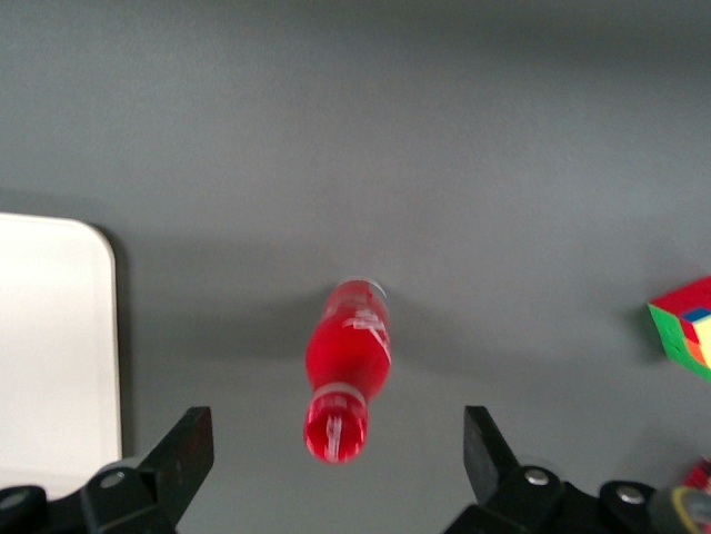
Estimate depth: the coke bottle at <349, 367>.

The coke bottle at <349, 367> has a depth from the camera of 22 cm.

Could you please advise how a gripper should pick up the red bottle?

Grip it gently around its sides.

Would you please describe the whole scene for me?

A red bottle with a red cap is in the middle of a plain grey surface, with a white, round-cornered tray-like object on the left and a multicoloured cube on the right. Two black gripper fingers reach in from the bottom edge. Part of another red object with a yellow ring shows in the bottom right corner.

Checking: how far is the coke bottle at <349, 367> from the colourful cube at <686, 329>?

From the coke bottle at <349, 367> to the colourful cube at <686, 329> it is 28 cm.

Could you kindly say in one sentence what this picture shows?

The picture shows a robot gripper's view of a grey surface holding a red bottle, a colourful cube and a white tray-like object.

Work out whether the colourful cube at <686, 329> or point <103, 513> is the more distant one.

Checking the colourful cube at <686, 329> against point <103, 513>, the farther from the camera turns out to be the colourful cube at <686, 329>.

